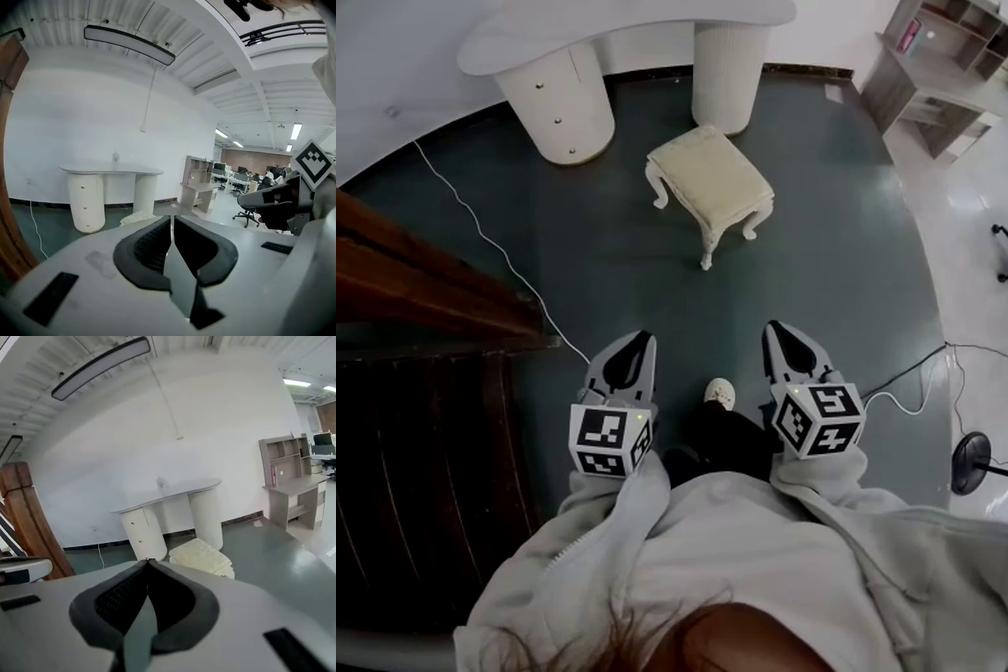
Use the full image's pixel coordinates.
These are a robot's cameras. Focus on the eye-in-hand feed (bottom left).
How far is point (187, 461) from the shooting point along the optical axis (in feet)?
4.679

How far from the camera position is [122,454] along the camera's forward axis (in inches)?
56.40

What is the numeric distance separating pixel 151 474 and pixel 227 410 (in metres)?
1.221

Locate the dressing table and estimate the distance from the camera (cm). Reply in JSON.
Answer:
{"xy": [207, 515], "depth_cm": 113.1}

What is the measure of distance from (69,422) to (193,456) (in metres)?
1.914

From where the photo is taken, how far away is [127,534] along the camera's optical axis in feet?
4.030

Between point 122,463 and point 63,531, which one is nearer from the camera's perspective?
point 122,463

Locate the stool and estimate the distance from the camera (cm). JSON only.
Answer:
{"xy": [204, 556], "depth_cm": 71.2}

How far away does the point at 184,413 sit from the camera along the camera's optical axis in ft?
4.105

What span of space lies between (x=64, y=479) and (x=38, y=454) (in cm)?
87.0

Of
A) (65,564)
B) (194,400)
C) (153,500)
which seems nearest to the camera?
(65,564)

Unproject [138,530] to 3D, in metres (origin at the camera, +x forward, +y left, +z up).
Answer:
(1.154, 0.283, -0.259)

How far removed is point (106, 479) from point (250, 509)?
6.602 ft

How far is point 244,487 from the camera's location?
4.860ft

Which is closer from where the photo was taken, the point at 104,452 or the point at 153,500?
the point at 153,500

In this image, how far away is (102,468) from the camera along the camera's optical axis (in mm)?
1494

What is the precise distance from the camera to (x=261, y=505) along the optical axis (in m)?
1.540

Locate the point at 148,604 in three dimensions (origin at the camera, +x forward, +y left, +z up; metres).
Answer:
(0.864, 0.132, -0.844)

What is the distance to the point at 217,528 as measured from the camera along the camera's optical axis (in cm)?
118.0
